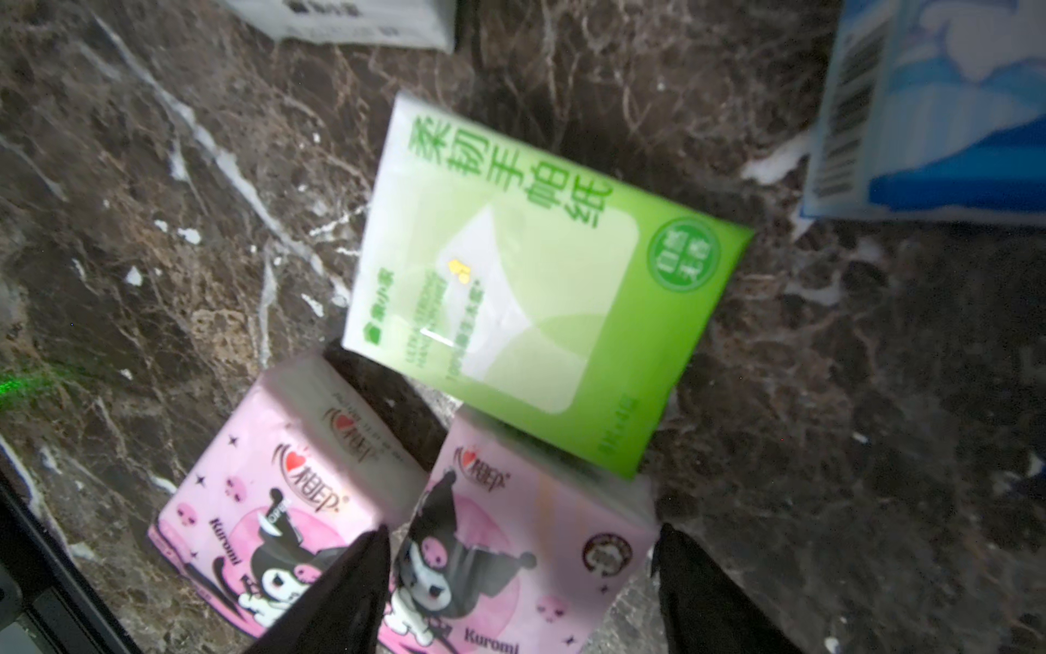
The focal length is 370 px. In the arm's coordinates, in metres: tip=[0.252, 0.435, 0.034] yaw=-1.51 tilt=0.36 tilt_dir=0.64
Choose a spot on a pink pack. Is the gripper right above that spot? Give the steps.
Pink pack: pixel (510, 497)
Where the gripper would land: (520, 543)
Error right in the picture ≈ -0.001 m
Error up in the picture ≈ 0.018 m
Picture right, in the arm's axes = (cos(yaw), sin(yaw)) = (cos(-1.51), sin(-1.51)) = (0.061, -0.998)
Picture up, in the arm's axes = (-sin(yaw), cos(yaw)) = (0.998, 0.061)
Move = error right * picture right + error up * picture up = -0.001 * (0.061, -0.998) + 0.018 * (0.998, 0.061) = (0.018, 0.002) m
Target = tip + move = (0.252, 0.435) + (0.018, 0.002) = (0.270, 0.437) m
Length of the move = sqrt(0.018^2 + 0.002^2) = 0.018 m
Lined up (within 0.02 m)? 0.018 < 0.02, so yes
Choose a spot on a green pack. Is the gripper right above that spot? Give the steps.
Green pack: pixel (537, 284)
Where the gripper would land: (520, 543)
Error right in the picture ≈ 0.005 m
Error up in the picture ≈ 0.063 m
Picture right, in the arm's axes = (cos(yaw), sin(yaw)) = (cos(-1.51), sin(-1.51)) = (0.061, -0.998)
Picture up, in the arm's axes = (-sin(yaw), cos(yaw)) = (0.998, 0.061)
Move = error right * picture right + error up * picture up = 0.005 * (0.061, -0.998) + 0.063 * (0.998, 0.061) = (0.063, -0.001) m
Target = tip + move = (0.252, 0.435) + (0.063, -0.001) = (0.315, 0.434) m
Length of the move = sqrt(0.063^2 + (-0.001)^2) = 0.063 m
Lined up (within 0.02 m)? 0.063 >= 0.02, so no
